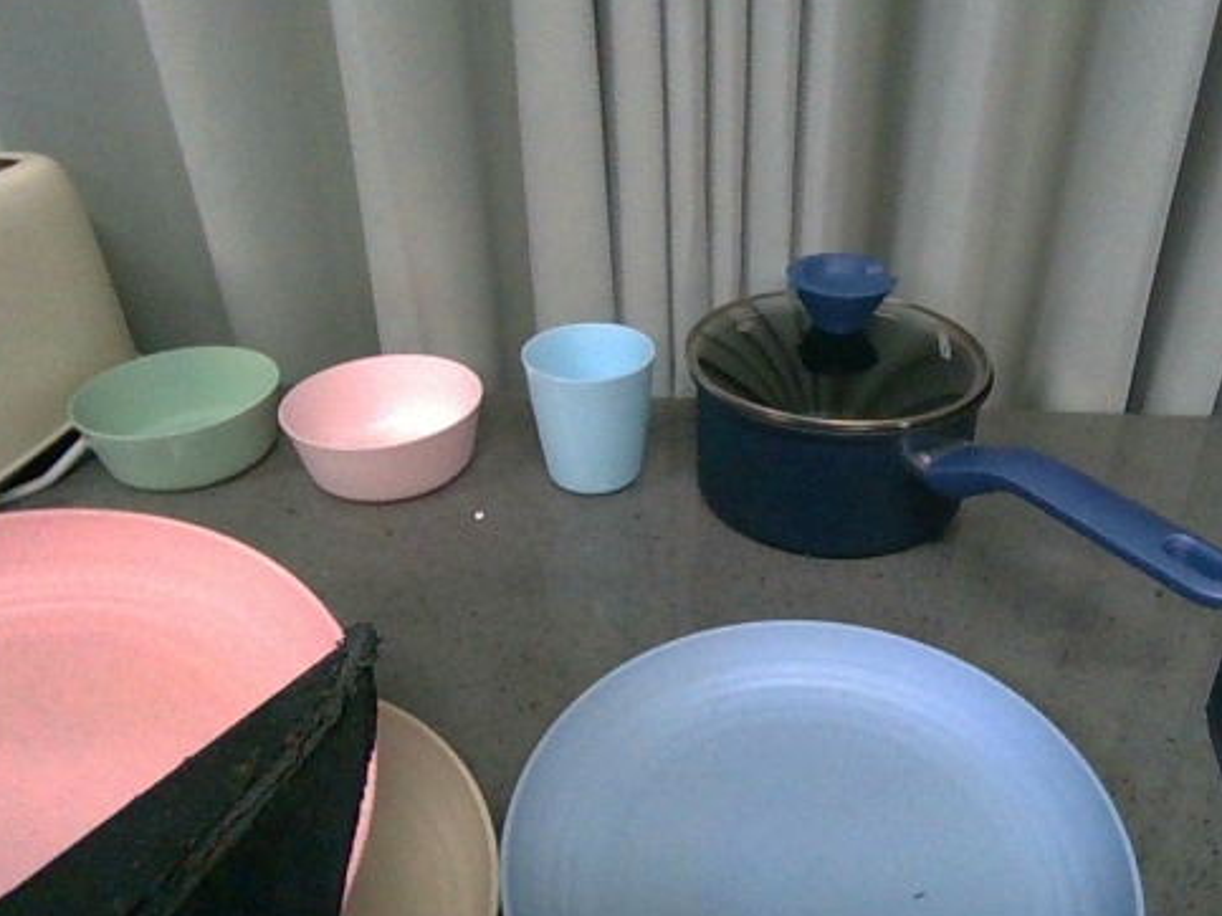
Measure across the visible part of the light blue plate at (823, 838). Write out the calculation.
Actual size: about 22.0 cm
Edge pixels: (504, 831), (1124, 831)
Apparent size = 1124 - 504 = 620 px
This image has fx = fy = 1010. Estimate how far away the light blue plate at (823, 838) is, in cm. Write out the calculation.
Depth = focal length * actual size / apparent size = 1010 * 22.0 / 620 = 35.8 cm
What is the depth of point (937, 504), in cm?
54.0
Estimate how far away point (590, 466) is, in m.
0.59
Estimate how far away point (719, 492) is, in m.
0.57
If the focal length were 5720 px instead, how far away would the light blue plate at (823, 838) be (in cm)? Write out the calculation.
Depth = focal length * actual size / apparent size = 5720 * 22.0 / 620 = 203.0 cm
